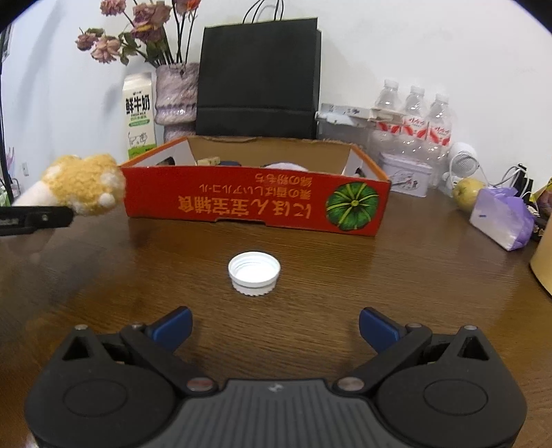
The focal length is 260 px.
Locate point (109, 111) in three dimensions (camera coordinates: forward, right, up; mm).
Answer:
(631, -560, 459)

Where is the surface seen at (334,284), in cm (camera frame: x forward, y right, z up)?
(21.6, 5.0, -3.1)

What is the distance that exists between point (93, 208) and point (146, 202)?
0.120 m

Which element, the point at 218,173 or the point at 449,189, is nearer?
the point at 218,173

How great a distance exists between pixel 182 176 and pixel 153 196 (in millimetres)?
51

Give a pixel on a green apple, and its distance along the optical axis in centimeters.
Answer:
[466,193], 36.6 centimeters

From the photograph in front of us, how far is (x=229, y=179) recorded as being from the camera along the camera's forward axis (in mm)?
261

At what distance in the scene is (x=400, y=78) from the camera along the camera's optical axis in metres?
0.432

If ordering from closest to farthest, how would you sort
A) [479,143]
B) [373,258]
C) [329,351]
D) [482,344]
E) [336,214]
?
[482,344] → [329,351] → [373,258] → [336,214] → [479,143]

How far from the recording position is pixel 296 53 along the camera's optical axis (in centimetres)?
37.4

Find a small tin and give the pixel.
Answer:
(407, 174)

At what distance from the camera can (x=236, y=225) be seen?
29.2cm

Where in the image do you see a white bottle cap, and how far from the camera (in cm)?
[254, 272], 19.8 cm

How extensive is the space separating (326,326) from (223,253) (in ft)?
0.402

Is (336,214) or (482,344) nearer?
(482,344)

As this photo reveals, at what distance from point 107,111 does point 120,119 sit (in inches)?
3.02

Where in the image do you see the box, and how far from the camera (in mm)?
(255,200), 275 mm

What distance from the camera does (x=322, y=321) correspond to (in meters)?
0.180

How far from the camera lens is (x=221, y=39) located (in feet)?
1.276

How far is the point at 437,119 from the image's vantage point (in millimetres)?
426

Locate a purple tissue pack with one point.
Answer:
(504, 221)

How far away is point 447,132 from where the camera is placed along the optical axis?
42.1 centimetres
